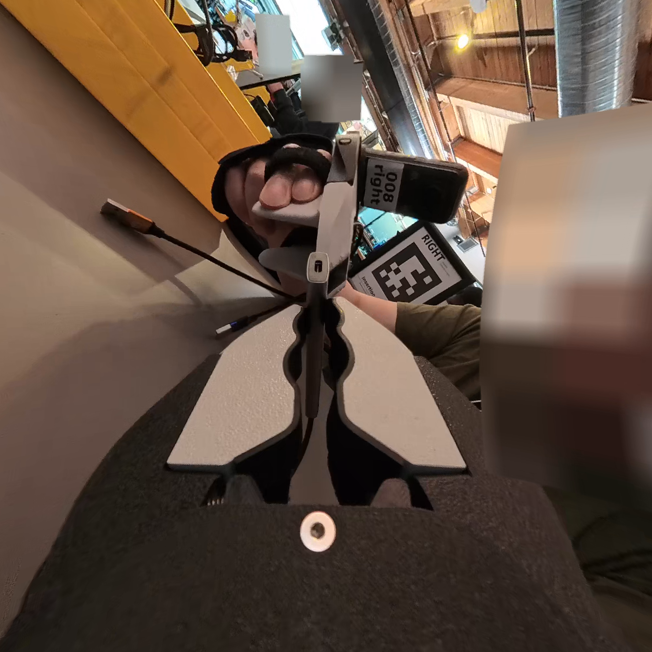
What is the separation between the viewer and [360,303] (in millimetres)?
492

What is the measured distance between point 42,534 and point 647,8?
415.1 cm

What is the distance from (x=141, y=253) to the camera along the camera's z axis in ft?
0.727

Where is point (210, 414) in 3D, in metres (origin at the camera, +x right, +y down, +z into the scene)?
(-0.029, 0.022, 0.074)

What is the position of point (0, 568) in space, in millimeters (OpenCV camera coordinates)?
(-100, 75, 89)

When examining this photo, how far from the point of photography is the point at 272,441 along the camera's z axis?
0.222ft

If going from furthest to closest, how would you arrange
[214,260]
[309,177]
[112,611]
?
[214,260] → [309,177] → [112,611]

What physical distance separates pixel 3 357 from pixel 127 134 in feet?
0.934

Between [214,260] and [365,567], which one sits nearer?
[365,567]

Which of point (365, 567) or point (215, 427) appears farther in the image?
point (215, 427)

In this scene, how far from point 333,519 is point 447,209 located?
24.7 centimetres

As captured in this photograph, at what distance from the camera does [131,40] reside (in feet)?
0.830

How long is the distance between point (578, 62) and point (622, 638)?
10.151 feet

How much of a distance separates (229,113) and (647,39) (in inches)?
155.56

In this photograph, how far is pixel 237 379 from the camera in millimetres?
84

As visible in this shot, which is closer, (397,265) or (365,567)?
(365,567)

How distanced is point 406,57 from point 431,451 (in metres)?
6.624

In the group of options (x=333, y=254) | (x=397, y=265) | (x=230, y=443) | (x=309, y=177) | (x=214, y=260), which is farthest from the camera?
(x=397, y=265)

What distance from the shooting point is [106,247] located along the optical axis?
193 millimetres

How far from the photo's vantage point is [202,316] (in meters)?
0.244

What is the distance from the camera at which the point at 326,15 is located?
4832mm

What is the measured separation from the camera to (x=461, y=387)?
427 millimetres

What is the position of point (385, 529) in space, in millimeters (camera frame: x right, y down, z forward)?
(10, 34, 50)
